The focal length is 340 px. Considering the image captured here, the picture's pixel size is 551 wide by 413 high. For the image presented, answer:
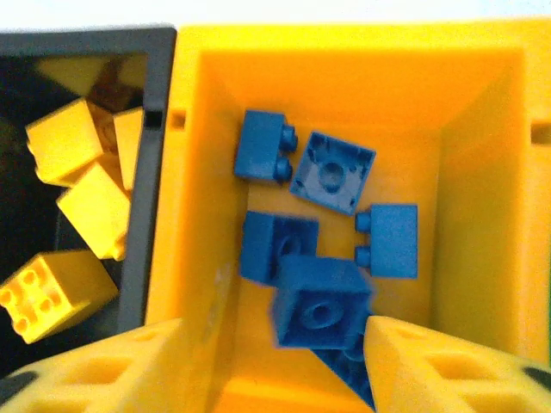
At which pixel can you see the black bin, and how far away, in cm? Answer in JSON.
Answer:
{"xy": [147, 172], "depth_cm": 11.7}

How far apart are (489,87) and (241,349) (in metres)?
0.16

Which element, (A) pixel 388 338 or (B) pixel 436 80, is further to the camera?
(B) pixel 436 80

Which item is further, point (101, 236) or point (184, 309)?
point (101, 236)

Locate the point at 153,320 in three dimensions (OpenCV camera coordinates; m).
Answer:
(-0.039, 0.038, 0.112)

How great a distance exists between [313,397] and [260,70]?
15.6 cm

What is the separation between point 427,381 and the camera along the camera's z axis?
0.196ft

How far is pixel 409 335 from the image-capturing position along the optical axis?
7.8 centimetres

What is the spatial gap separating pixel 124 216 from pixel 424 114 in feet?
0.49

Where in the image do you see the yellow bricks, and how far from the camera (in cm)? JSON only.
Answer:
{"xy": [65, 141], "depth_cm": 17.6}

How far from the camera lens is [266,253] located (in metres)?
0.15

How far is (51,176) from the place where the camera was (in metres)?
0.18

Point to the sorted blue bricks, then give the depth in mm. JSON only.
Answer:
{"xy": [331, 172], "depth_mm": 160}

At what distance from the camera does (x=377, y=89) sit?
0.424 ft

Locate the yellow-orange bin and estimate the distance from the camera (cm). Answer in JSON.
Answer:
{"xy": [482, 214], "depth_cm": 11.7}

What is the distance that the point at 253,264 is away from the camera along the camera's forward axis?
0.16 meters

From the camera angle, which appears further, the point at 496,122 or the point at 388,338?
the point at 496,122

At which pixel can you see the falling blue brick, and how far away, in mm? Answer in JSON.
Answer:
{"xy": [323, 315], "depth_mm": 126}

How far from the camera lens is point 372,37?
10.6 centimetres

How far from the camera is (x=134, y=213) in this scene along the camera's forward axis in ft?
0.38

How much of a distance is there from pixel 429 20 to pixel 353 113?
0.07m

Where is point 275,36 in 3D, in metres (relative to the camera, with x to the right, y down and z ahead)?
(0.001, -0.056, 0.111)
